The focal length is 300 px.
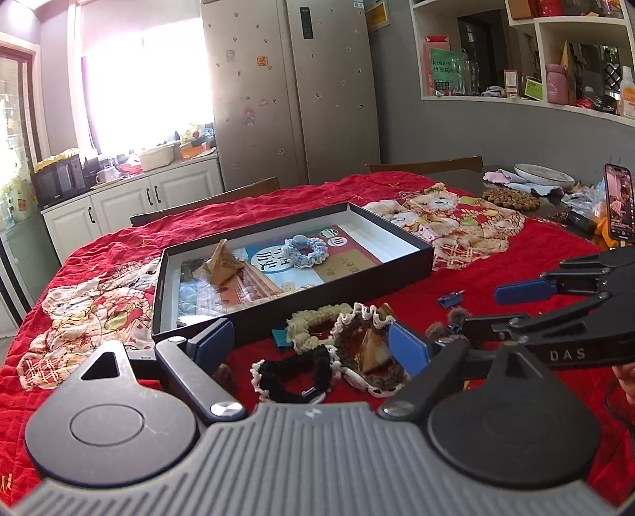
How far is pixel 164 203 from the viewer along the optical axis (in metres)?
1.701

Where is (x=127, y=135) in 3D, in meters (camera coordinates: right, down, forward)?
(-1.441, -0.897, 1.821)

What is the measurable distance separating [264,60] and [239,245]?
1.257 m

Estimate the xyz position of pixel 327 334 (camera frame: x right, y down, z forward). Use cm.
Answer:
(1.2, 7.8, 27.3)

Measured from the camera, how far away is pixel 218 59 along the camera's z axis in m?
1.180

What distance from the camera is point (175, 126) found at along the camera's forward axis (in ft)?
6.259

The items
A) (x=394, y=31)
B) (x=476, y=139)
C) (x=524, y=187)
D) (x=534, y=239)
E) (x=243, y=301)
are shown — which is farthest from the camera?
(x=394, y=31)

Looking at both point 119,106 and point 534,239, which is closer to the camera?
point 534,239

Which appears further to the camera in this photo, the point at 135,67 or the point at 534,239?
the point at 135,67

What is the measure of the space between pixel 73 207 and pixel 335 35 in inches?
76.52

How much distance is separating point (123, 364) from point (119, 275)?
46.2 cm

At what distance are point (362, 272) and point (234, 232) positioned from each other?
23.7 cm

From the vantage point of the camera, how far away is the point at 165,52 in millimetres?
1647

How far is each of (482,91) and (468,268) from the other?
3.977 feet

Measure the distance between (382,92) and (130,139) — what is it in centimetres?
185.1

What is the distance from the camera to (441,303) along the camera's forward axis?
294mm

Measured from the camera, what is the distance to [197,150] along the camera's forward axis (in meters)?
1.780

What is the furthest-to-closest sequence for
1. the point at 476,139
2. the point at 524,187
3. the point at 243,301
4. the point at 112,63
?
1. the point at 112,63
2. the point at 476,139
3. the point at 524,187
4. the point at 243,301

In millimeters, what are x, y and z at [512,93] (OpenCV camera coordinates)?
(792, -638, 858)

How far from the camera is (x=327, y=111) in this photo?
58.06 inches

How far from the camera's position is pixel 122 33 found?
1435mm

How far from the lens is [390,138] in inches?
63.71
